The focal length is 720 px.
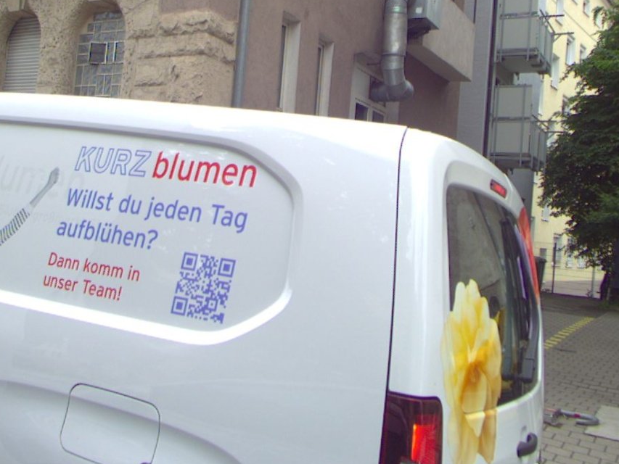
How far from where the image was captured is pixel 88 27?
8568mm

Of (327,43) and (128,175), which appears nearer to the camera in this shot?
(128,175)

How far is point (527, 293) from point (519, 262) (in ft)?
0.29

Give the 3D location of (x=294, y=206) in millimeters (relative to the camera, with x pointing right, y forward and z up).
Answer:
(-36, 1554, 54)

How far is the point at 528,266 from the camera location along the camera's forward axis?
2.17 meters

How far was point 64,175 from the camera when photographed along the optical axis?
2050mm

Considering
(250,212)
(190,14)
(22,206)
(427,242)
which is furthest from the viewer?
(190,14)

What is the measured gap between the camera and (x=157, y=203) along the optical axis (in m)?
1.76

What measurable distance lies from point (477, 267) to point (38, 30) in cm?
883

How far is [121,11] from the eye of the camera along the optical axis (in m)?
8.09

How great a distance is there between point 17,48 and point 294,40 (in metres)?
3.76

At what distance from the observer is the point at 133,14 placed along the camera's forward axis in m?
7.97

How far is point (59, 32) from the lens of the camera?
854 cm

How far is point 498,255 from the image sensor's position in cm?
211

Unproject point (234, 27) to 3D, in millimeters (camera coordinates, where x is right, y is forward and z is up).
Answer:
(-845, 7755, 2175)

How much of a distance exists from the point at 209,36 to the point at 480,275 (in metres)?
6.22

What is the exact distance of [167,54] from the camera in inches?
302

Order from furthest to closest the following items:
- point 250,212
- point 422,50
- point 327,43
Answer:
point 422,50 → point 327,43 → point 250,212

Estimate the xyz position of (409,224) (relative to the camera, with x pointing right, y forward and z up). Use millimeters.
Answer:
(218, 1617, 17)

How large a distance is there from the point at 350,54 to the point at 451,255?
928cm

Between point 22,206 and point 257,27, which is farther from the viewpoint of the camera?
point 257,27

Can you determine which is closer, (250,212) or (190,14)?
(250,212)

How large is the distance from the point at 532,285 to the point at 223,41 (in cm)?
612
